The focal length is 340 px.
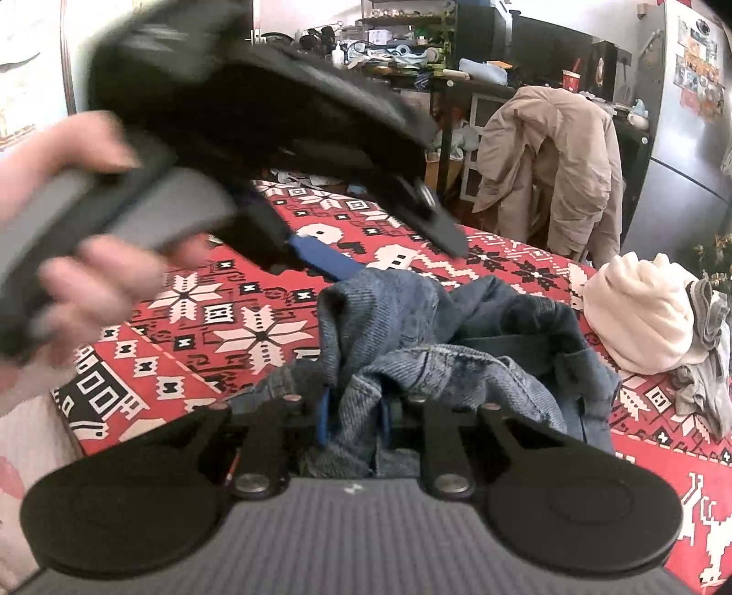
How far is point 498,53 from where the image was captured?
1.224 m

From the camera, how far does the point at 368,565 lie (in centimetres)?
3.7

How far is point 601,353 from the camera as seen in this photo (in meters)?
0.306

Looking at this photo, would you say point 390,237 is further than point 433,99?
No

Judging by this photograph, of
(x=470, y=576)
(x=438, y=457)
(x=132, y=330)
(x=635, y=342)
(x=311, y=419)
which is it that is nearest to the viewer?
(x=470, y=576)

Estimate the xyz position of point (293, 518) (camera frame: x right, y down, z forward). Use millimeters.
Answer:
(-9, 35, 46)

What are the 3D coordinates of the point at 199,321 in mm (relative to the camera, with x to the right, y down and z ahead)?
(-167, 23, 347)

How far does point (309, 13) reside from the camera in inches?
67.67

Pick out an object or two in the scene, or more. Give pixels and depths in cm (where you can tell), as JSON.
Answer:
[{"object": "red patterned bed cover", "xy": [256, 330], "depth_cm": 34.1}, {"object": "denim garment", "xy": [438, 338]}]

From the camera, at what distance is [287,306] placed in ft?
1.210

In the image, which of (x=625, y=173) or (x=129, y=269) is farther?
(x=625, y=173)

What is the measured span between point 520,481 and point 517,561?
1.9 centimetres

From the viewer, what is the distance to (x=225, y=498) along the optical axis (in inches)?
1.93

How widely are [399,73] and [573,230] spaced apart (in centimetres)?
118.7

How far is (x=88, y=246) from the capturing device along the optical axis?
0.280 ft

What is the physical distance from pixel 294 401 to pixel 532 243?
1349 millimetres

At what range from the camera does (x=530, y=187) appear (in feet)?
3.357

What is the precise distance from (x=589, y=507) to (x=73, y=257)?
15.0cm
